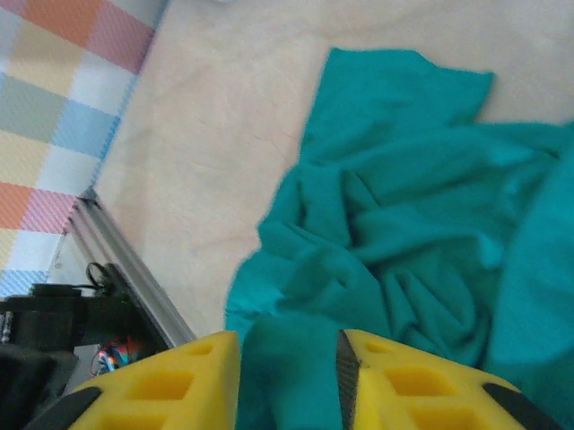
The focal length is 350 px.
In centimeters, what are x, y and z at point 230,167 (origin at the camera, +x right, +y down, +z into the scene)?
(-6.1, -5.6, 41.0)

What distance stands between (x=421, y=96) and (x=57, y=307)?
424 mm

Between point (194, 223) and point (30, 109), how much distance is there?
14.96 inches

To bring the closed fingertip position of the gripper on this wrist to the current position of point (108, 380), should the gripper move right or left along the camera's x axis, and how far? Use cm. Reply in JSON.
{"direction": "left", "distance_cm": 3.4}

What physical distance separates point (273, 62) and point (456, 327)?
0.324 metres

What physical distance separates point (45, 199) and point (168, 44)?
0.365 m

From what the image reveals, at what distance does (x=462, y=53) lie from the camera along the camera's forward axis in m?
0.262

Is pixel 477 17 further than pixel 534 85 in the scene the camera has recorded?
Yes

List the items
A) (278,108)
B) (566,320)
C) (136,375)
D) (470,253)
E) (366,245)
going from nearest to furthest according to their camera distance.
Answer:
1. (136,375)
2. (566,320)
3. (470,253)
4. (366,245)
5. (278,108)

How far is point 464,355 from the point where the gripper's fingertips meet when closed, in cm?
15.2

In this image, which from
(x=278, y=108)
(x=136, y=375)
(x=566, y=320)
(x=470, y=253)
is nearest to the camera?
(x=136, y=375)

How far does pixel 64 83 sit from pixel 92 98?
0.048 m

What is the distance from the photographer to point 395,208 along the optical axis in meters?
0.246

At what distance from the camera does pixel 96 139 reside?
25.91 inches

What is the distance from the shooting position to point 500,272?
20.8 centimetres

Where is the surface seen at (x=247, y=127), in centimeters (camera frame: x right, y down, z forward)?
(-4.0, -10.1, 40.1)

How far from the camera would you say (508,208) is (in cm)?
21.2

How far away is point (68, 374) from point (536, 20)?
13.77 inches

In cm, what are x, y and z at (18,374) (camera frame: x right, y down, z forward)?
(-10.9, 6.5, 14.4)

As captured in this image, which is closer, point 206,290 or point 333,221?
point 333,221

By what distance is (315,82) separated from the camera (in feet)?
1.146

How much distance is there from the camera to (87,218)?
0.639 metres

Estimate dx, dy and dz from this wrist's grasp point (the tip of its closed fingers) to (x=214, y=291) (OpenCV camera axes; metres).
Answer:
(-0.077, 0.048, 0.297)

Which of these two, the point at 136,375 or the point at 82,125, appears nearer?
the point at 136,375

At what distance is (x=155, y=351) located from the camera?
42.9 cm

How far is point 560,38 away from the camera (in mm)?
225

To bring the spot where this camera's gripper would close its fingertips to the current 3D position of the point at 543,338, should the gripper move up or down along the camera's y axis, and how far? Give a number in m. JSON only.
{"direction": "down", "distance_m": 0.028}
